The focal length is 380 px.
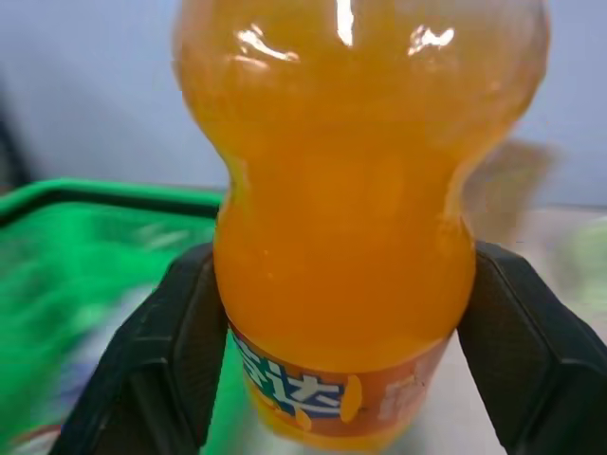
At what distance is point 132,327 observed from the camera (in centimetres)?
6.3

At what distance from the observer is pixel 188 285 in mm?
72

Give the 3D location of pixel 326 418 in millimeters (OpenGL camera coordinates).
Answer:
(5, -40, -79)

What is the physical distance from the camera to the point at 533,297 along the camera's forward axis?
0.067 meters

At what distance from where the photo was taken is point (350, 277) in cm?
6.3

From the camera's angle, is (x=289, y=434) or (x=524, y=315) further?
(x=289, y=434)

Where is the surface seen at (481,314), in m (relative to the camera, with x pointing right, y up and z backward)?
(0.036, -0.017, -0.075)

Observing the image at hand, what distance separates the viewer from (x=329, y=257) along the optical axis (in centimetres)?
6.3

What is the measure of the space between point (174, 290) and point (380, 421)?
0.052m

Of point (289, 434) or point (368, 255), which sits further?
point (289, 434)

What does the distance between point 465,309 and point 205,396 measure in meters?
0.053

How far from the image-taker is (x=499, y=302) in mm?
70

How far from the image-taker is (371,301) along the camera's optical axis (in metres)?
0.065

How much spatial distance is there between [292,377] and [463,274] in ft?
0.126

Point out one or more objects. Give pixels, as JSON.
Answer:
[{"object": "small orange drink bottle", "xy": [346, 189]}]

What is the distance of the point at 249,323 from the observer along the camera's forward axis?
7.1cm
